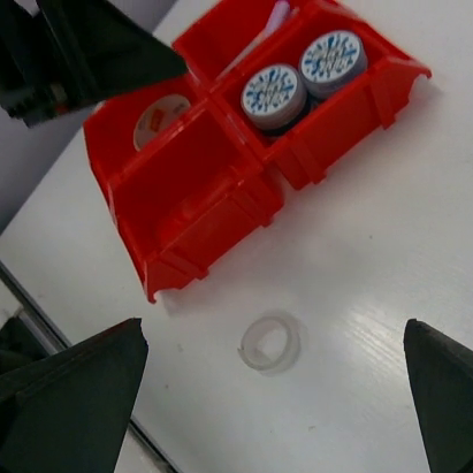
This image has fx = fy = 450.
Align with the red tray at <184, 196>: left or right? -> Left.
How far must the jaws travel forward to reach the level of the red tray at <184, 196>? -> 0.318 metres.
